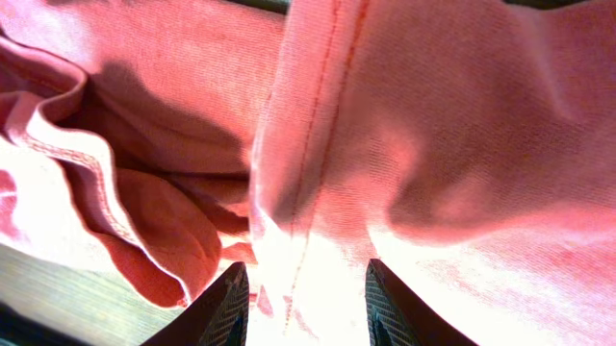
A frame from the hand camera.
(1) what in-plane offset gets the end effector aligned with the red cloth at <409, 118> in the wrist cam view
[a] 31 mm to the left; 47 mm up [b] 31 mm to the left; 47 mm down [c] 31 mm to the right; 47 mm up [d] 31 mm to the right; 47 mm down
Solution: [c] 31 mm to the right; 47 mm up
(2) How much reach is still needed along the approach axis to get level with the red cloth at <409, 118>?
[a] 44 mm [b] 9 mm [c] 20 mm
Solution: [c] 20 mm
